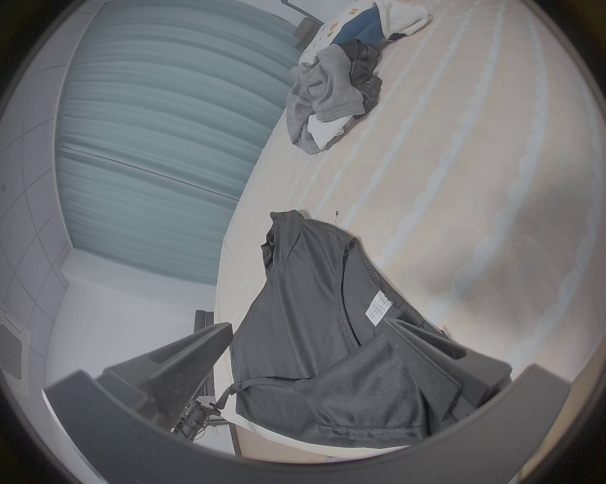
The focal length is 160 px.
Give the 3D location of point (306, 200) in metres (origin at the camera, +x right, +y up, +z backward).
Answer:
(0.009, 0.089, -0.341)

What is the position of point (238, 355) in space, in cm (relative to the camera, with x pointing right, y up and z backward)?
(-20.3, -36.0, -43.7)

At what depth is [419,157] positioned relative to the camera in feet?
0.49

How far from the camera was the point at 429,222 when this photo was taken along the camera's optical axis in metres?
0.13

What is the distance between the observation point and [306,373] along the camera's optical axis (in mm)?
197

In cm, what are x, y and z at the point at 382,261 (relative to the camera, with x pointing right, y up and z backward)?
(8.8, -2.2, -17.0)

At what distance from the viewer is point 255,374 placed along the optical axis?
1.042ft

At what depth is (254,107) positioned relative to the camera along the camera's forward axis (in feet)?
3.63

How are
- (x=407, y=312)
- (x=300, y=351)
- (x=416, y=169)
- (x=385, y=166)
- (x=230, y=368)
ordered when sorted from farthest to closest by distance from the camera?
(x=230, y=368) > (x=300, y=351) > (x=385, y=166) > (x=416, y=169) > (x=407, y=312)

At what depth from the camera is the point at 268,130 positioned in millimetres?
1268

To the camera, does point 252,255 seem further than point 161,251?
No

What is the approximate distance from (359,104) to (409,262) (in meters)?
0.27

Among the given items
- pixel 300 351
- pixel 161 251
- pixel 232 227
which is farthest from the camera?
pixel 161 251

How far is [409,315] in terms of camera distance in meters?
0.13

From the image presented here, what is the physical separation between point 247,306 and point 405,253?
47.5 cm

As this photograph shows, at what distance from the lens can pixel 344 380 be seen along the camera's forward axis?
0.15 meters

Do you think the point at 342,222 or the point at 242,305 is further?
the point at 242,305

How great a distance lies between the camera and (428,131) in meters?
0.14

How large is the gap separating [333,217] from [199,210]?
5.888 ft

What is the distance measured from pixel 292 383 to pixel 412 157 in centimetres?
35.9

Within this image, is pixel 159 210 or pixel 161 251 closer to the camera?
pixel 159 210

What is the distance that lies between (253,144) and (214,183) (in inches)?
21.35

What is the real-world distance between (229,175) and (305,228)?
148.5 centimetres
